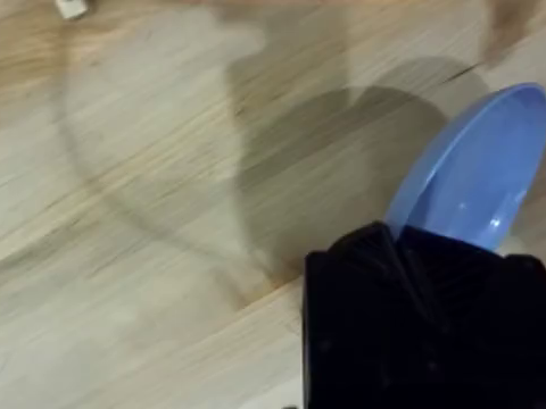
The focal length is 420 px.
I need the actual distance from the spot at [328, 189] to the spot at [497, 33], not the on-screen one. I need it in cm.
15.4

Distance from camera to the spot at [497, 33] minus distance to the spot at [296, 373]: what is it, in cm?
-10.8

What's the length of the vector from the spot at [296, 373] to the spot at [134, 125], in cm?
25.3

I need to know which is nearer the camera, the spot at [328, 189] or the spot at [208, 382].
spot at [328, 189]

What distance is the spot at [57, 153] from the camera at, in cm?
31.0

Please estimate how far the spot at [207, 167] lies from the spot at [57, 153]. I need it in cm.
10.8

